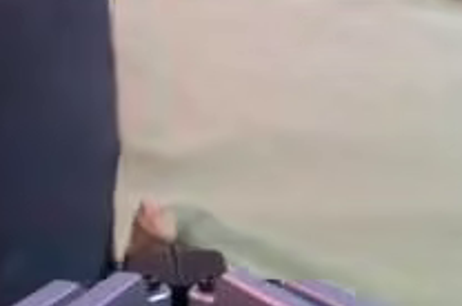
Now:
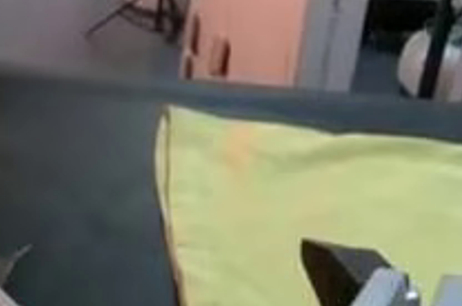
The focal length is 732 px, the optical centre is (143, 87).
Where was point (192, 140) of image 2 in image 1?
out of view
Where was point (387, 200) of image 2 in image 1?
[289, 8]
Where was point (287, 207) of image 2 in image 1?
[208, 9]
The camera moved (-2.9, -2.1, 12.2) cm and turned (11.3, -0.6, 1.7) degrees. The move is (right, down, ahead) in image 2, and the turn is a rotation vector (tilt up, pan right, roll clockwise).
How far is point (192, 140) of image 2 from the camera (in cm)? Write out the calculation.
In image 1: out of view, so can't triangulate
Depth ~ 48.1 cm
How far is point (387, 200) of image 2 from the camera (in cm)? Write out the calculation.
In image 1: (289, 8)
Lens distortion: small
Corrected for the turn = (289, 8) rotated by (-11.3, 0.6, -1.7) degrees = (296, 148)
Disparity in x = 296 - 387 = -91 px
Pixels from centre = 296 - 143 = 153 px
Depth = (focal length * move right - pixels from centre * move ahead) / disparity = (732 * (-2.9) - 153 * 12.2) / (-91) = (-2122.8 - 1866.6) / (-91) = -3989.4 / (-91) = 43.8 cm
